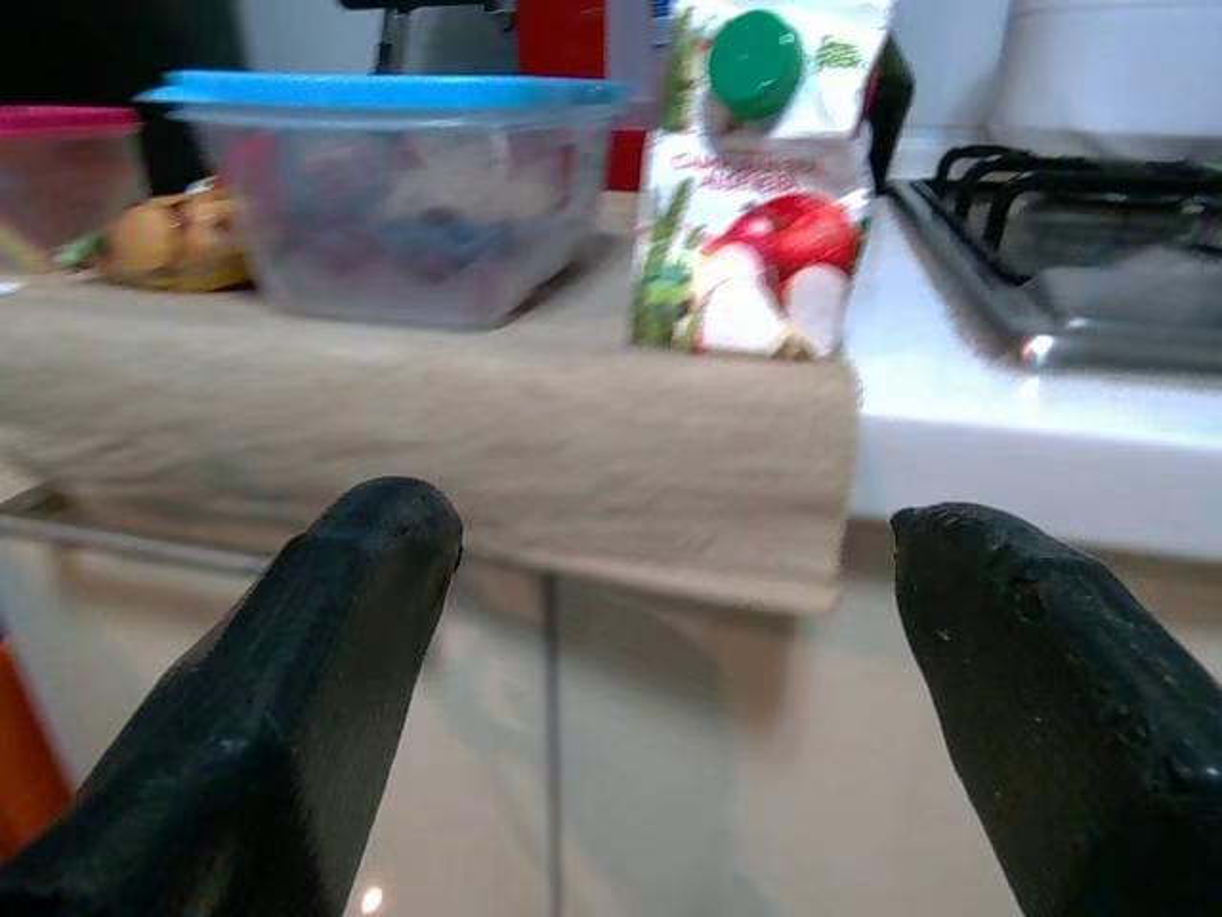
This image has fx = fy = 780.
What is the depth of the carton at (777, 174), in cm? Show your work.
Actual span: about 7.3 cm
Opposite edges: (645, 160), (873, 185)
Apparent span = sqrt((873 - 645)^2 + (185 - 160)^2) = 229 px
Depth = focal length * actual span / apparent span = 780 * 7.3 / 229 = 24.9 cm
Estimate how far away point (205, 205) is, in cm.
31.2
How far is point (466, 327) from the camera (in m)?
0.288
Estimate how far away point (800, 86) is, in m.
0.236
